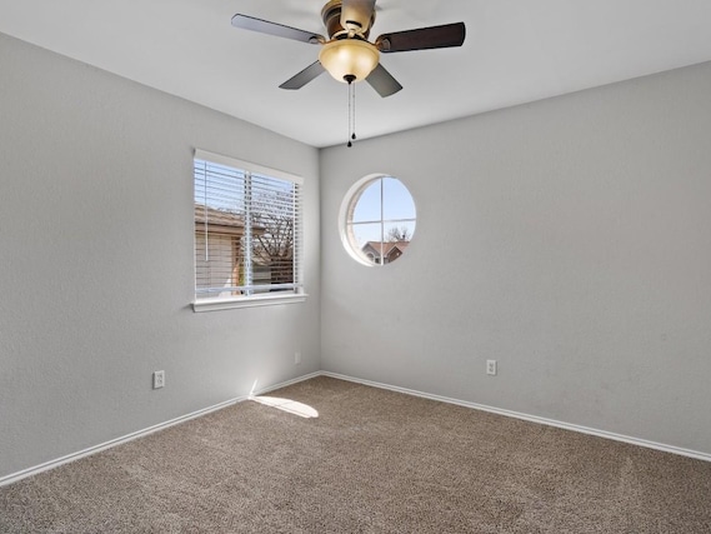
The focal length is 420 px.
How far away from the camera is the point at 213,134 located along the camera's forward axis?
10.8ft

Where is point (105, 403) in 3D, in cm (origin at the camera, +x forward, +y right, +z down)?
(266, -157, 86)

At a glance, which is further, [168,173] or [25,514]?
[168,173]

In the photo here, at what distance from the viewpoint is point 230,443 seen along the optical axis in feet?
8.89

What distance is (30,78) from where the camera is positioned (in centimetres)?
234

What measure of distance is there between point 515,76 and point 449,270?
59.8 inches

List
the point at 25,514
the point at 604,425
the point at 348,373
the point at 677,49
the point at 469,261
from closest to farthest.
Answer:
the point at 25,514 < the point at 677,49 < the point at 604,425 < the point at 469,261 < the point at 348,373

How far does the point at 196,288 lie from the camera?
3.24 metres

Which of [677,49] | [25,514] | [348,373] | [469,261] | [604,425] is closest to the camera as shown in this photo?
[25,514]

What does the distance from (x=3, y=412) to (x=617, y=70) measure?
13.2 feet

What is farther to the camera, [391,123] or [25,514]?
[391,123]

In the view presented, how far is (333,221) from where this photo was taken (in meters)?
4.22

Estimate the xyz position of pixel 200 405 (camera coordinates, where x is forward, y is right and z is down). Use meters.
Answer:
(3.22, -1.18, 1.06)

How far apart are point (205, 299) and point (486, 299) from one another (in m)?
2.23

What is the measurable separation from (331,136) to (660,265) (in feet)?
9.13

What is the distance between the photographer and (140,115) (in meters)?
2.84

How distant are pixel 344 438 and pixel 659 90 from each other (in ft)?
9.82

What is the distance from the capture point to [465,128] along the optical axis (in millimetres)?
3382

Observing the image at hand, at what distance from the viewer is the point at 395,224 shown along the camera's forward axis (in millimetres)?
3940

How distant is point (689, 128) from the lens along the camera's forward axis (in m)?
2.51

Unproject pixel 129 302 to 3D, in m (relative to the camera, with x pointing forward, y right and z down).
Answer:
(2.78, -1.49, 0.23)

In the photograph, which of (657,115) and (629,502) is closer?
(629,502)

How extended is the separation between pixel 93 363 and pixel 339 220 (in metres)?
2.39
